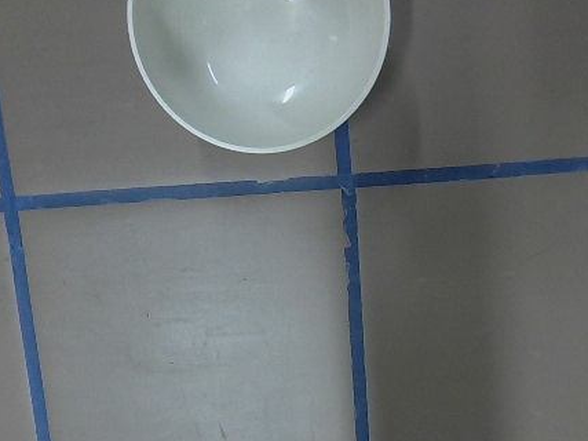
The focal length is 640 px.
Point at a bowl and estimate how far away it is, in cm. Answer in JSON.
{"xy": [262, 58], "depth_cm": 43.2}
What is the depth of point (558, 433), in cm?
48.1
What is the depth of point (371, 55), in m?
0.379
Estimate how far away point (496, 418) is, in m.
0.479
